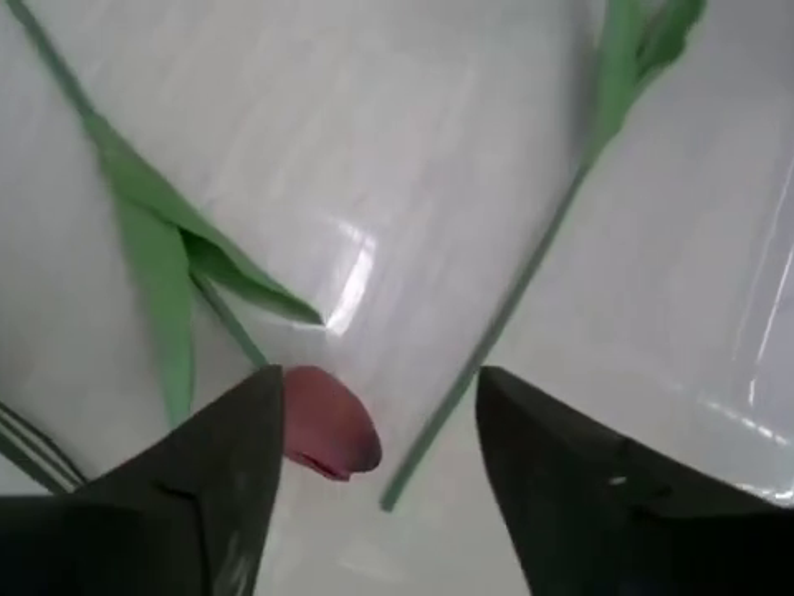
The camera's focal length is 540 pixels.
**Question:** If we only count the gripper's forward direction, how far is the dark maroon bud from the fingertips? A rough figure will do.
**Answer:** 6 cm

**Question:** Should the gripper go up or down in the onboard camera view so it's aimed squarely at the dark maroon bud?
**Answer:** down

**Question:** Please say if the dark maroon bud is on the left or right of the tool.
**Answer:** left

